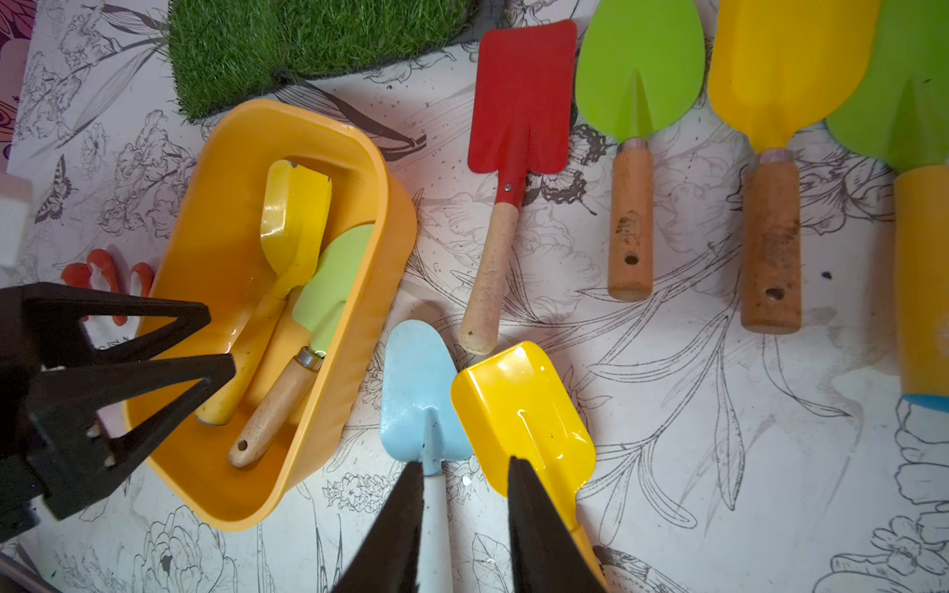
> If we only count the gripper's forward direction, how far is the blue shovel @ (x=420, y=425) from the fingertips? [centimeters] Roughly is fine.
11 centimeters
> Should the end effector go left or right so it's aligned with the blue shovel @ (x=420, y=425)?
Left
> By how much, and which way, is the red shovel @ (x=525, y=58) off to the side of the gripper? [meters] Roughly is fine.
0.04 meters right
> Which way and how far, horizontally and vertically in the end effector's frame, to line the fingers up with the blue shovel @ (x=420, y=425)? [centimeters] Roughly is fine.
3 centimeters left; 9 centimeters down
